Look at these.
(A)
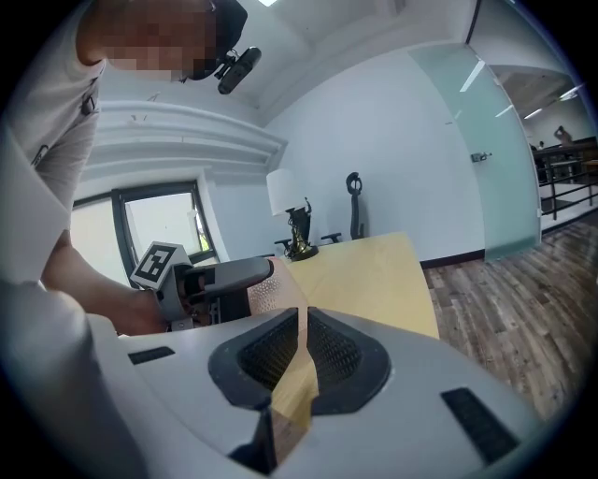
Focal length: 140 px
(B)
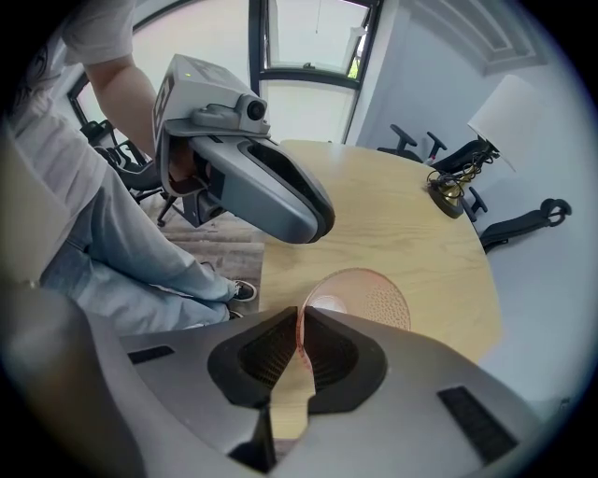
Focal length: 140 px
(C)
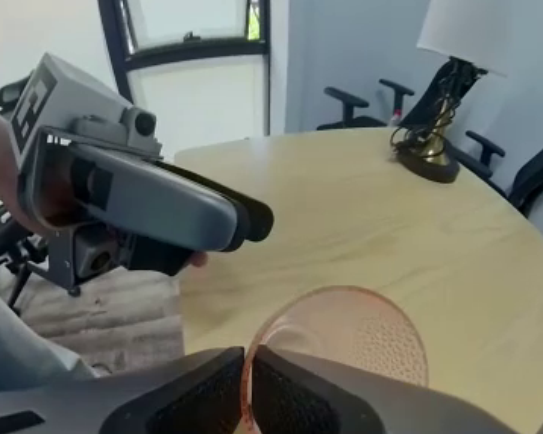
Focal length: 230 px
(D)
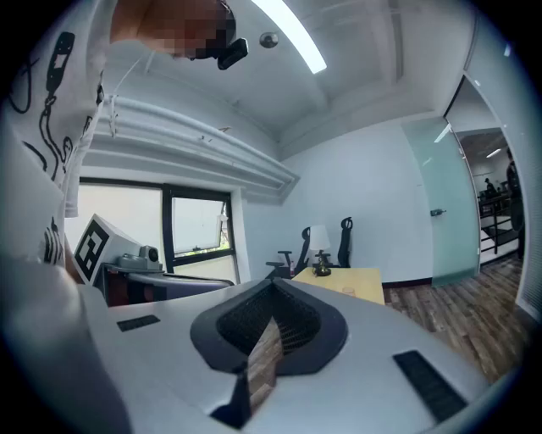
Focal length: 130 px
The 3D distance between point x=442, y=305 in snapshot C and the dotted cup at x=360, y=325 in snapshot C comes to 0.15 m.
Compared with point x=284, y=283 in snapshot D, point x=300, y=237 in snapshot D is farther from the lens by 2.15 m.
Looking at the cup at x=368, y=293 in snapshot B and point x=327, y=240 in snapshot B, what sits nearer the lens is the cup at x=368, y=293 in snapshot B.
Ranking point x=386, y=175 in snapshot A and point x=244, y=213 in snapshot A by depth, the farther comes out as point x=244, y=213 in snapshot A.
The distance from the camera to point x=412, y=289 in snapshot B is 0.18 m.
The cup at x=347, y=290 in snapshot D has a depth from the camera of 0.59 m.
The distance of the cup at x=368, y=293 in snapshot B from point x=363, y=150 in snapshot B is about 0.43 m.
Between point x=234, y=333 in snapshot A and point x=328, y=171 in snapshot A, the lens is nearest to point x=234, y=333 in snapshot A.
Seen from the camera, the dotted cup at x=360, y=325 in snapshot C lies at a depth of 0.12 m.
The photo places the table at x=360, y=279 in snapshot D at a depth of 0.67 m.
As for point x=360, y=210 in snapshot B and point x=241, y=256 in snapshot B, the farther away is point x=241, y=256 in snapshot B.
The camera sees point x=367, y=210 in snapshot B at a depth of 0.25 m.
